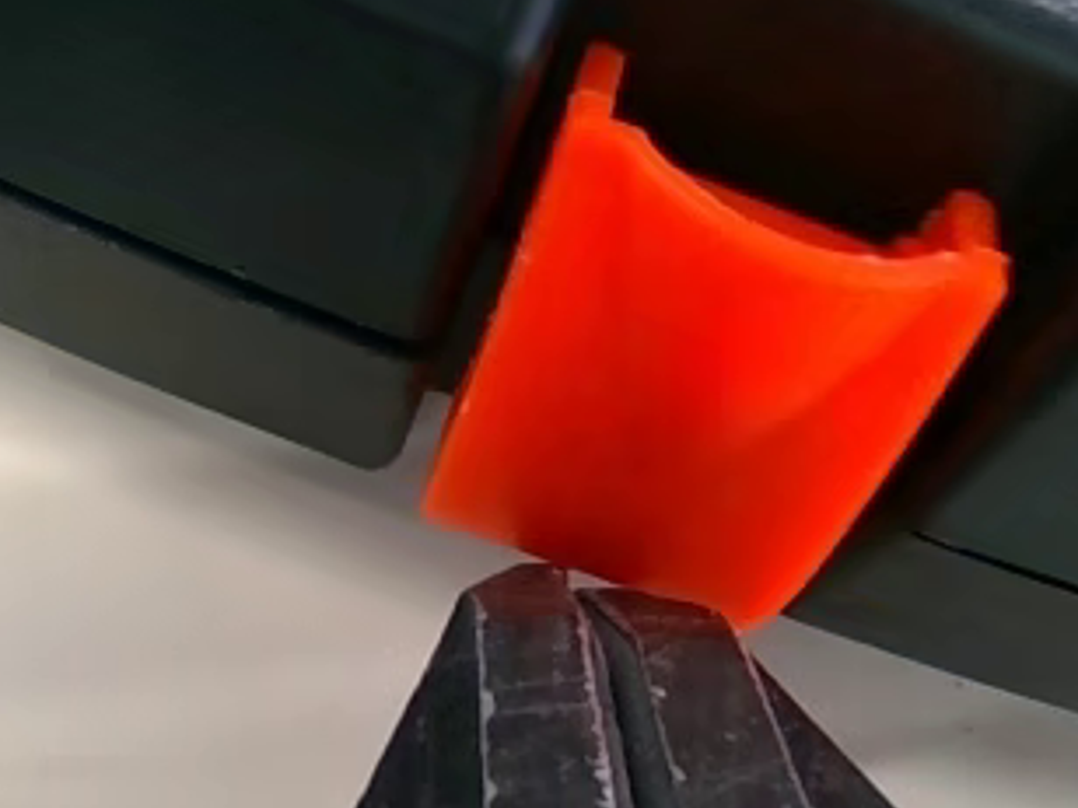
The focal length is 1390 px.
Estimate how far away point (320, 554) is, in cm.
12.3
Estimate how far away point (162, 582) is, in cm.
11.9
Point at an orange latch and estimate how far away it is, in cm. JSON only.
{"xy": [712, 369], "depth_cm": 7.8}
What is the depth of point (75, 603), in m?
0.117
